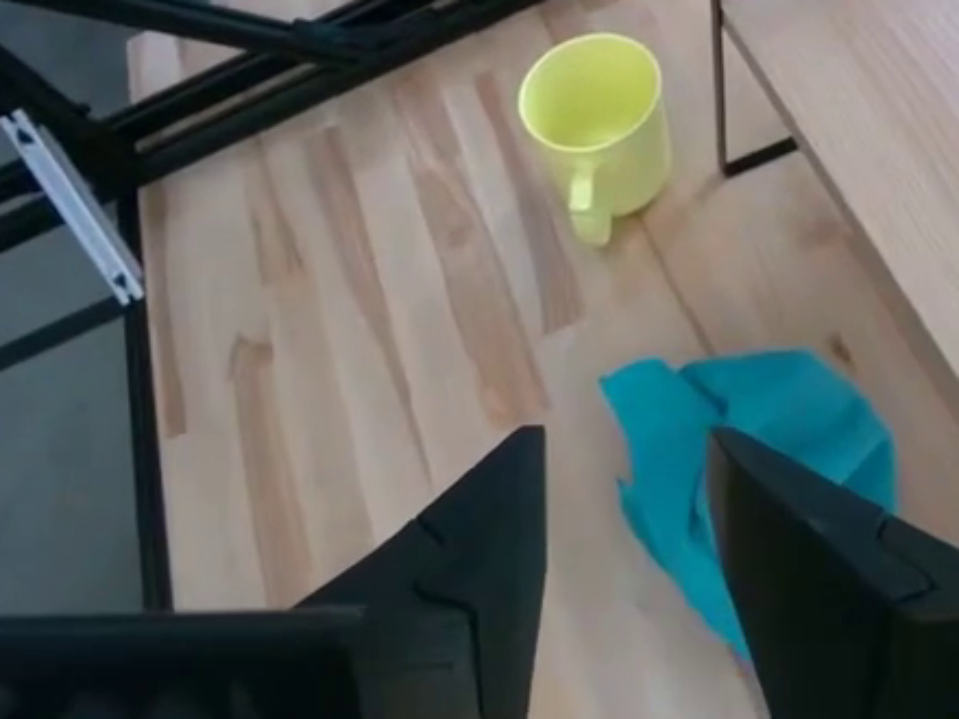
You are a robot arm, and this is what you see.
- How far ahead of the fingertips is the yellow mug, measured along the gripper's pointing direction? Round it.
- It's 0.38 m.
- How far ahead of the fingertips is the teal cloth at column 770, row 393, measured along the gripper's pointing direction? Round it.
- It's 0.23 m.
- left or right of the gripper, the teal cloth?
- That's right.
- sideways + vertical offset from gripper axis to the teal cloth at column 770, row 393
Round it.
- It's 0.09 m to the right and 0.10 m down.
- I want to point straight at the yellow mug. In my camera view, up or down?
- Move up in the image.
